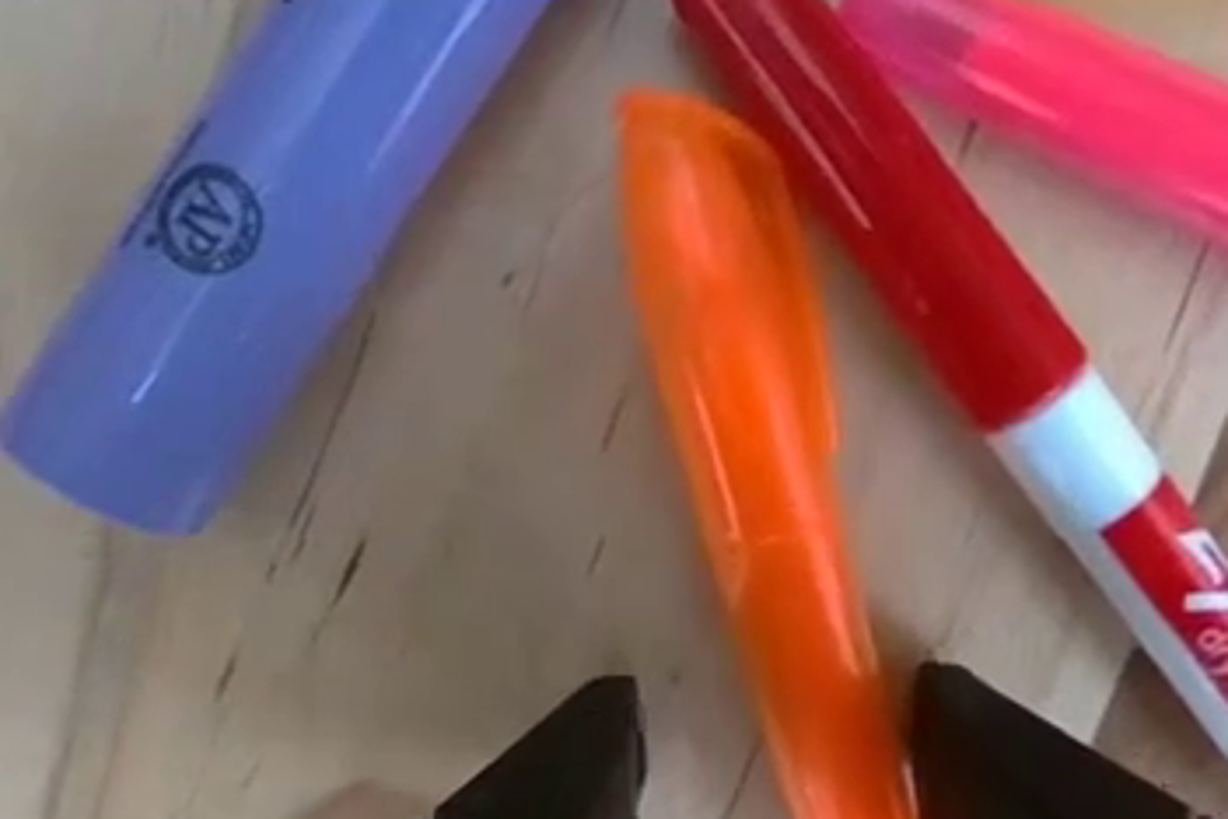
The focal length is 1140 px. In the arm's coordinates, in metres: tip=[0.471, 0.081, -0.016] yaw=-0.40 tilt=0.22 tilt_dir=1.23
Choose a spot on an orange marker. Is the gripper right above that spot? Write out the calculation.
Orange marker: pixel (771, 523)
Going straight down, the gripper lands at: (783, 714)
Offset right in the image ≈ -0.003 m
Offset up in the image ≈ 0.020 m
Image right, in the arm's axes = (cos(yaw), sin(yaw)) = (cos(-0.40), sin(-0.40)) = (0.921, -0.389)
Image up, in the arm's axes = (-sin(yaw), cos(yaw)) = (0.389, 0.921)
Move = offset right × image right + offset up × image up = -0.003 × (0.921, -0.389) + 0.020 × (0.389, 0.921) = (0.005, 0.020) m
Target = tip + move = (0.471, 0.081) + (0.005, 0.020) = (0.476, 0.101) m
Length of the move = √(0.005² + 0.020²) = 0.021 m
Lined up (within 0.02 m)? 0.021 ≥ 0.02, so no
